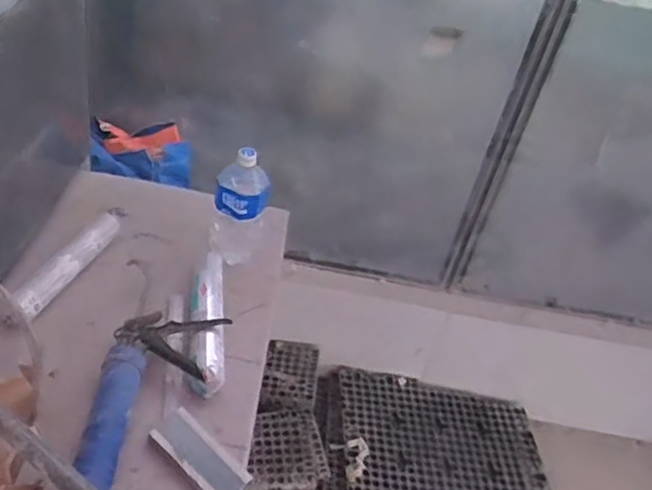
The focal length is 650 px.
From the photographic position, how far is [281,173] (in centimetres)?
165.4

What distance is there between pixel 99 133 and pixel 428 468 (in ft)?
3.895

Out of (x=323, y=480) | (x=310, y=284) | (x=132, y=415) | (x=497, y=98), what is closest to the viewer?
(x=132, y=415)

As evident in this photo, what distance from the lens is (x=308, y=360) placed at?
1842mm

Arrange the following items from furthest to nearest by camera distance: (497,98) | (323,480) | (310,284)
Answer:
(310,284), (323,480), (497,98)

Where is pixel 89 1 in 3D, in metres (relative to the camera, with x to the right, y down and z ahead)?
(-0.512, -0.528, 1.331)

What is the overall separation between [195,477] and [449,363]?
3.973ft

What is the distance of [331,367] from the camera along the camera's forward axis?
6.408ft

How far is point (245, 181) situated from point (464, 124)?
2.063ft

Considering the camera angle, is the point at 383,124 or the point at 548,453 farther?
the point at 548,453

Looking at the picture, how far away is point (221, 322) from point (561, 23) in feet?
2.824

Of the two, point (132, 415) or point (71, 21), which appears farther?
point (71, 21)

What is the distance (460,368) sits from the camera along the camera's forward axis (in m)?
1.939

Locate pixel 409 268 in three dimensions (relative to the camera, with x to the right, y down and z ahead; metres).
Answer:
(0.216, 0.061, 1.789)

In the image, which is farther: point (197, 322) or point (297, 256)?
point (297, 256)

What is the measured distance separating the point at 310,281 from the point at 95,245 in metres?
0.804

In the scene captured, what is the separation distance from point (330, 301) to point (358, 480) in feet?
1.525

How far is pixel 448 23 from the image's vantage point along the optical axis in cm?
137.3

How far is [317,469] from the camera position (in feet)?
5.428

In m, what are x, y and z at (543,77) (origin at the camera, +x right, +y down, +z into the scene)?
(0.438, -0.342, 1.381)

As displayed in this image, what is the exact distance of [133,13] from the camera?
134.7 centimetres

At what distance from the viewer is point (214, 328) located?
1005 mm

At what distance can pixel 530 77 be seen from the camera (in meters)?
1.374
